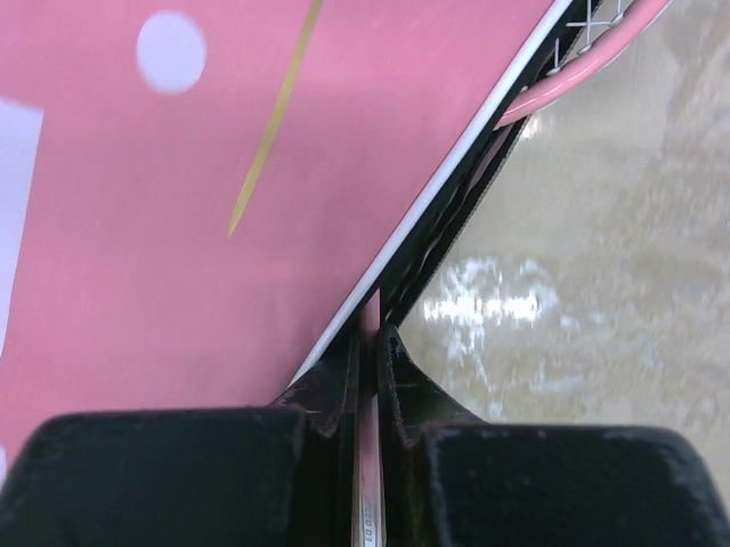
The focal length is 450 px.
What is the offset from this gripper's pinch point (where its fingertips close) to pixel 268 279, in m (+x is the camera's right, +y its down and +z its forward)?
(-0.034, -0.018, 0.001)

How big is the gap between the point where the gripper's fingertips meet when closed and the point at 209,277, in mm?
59

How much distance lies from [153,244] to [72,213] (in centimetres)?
3.1

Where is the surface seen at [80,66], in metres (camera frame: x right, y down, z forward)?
(-0.097, -0.071, 0.147)

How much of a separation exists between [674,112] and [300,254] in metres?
0.143

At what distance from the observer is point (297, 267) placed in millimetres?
147

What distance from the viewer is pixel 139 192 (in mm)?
152

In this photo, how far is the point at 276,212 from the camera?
14.6 centimetres

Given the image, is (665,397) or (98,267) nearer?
(98,267)

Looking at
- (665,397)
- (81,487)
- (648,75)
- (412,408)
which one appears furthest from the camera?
(665,397)

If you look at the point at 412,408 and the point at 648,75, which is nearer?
the point at 412,408

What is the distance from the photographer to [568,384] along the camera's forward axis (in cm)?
18.6

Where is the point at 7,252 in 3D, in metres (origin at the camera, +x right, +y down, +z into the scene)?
(-0.132, -0.010, 0.160)

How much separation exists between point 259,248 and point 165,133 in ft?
0.162

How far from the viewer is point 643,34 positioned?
153 mm

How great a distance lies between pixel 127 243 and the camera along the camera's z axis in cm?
15.6

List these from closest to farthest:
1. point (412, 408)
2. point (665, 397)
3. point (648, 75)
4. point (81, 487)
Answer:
point (81, 487) → point (412, 408) → point (648, 75) → point (665, 397)

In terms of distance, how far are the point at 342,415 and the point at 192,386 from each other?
0.353 ft

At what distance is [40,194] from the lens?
15.5 cm

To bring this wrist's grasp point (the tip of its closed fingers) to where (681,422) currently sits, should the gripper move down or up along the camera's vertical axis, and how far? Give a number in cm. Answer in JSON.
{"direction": "down", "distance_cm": 4.4}

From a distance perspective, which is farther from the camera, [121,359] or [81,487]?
[121,359]

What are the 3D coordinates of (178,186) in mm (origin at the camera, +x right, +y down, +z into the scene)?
(-66, -32, 150)

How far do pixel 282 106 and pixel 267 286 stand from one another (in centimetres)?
5.8

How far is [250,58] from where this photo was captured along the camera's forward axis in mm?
139

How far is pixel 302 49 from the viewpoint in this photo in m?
0.136

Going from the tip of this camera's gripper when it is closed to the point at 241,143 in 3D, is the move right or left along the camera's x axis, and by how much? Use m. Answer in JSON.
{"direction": "left", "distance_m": 0.041}

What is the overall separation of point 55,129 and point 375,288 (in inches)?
4.90
